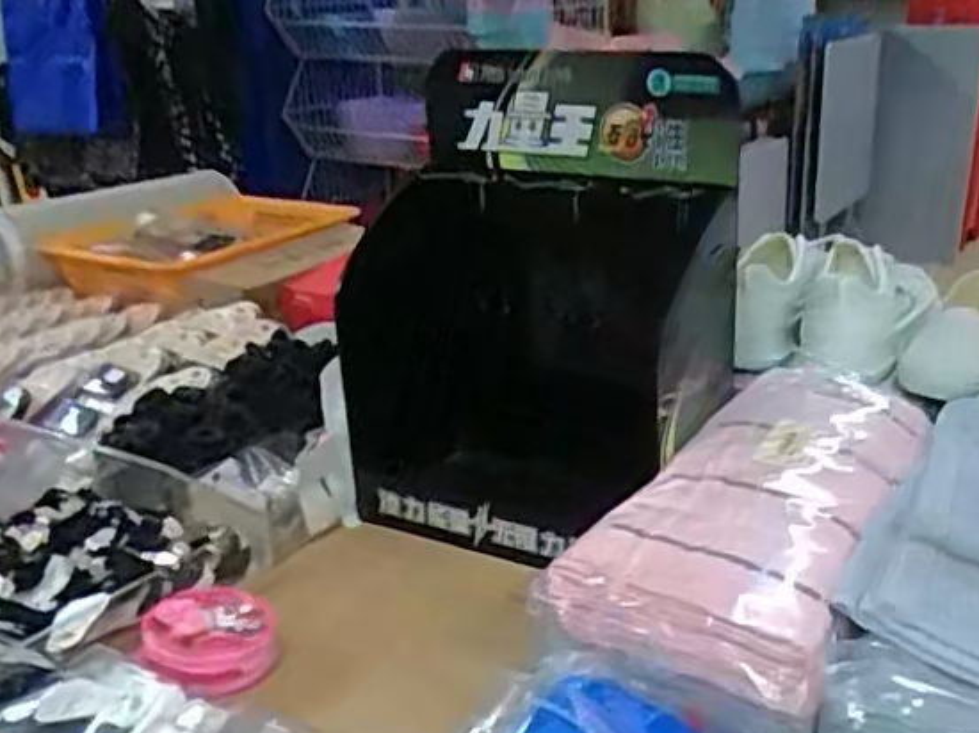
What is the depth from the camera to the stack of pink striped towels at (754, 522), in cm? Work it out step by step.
Opposite edges: (816, 367), (687, 676)
Physical size across the view ≈ 23.1 cm
Size in the image = √((816 - 687)² + (676 - 367)²) = 335 px
Focal length ≈ 1020 px
Distance = focal length · physical size / size in the image = 1020 · 23.1 / 335 = 70.3 cm
